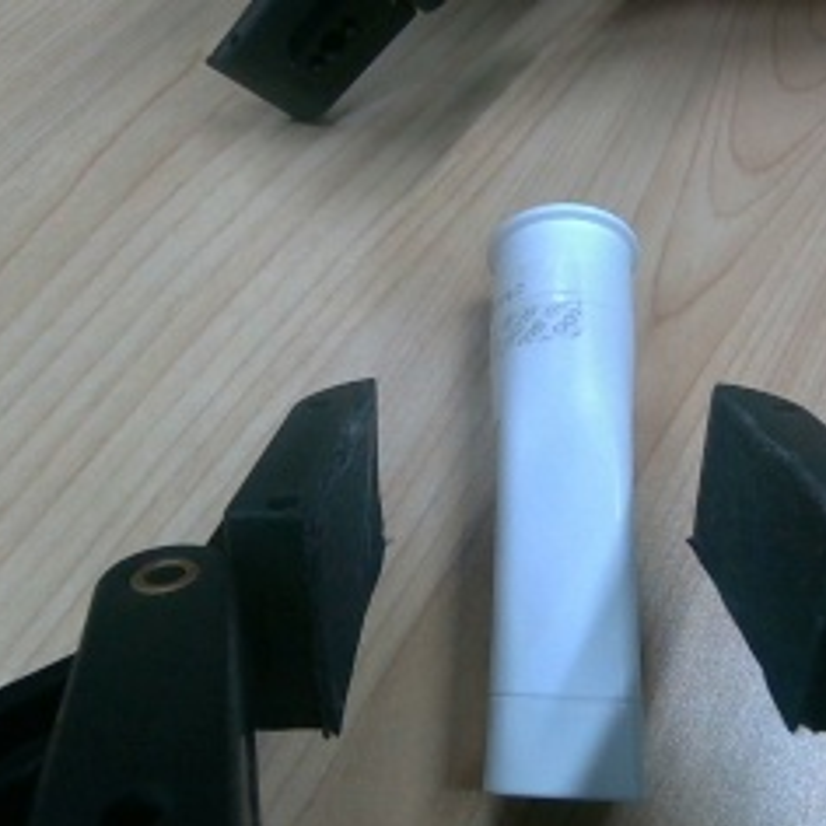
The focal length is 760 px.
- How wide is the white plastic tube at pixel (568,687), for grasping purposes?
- 16 millimetres
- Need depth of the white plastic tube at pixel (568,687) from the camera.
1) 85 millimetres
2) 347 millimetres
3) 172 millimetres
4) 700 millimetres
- 1
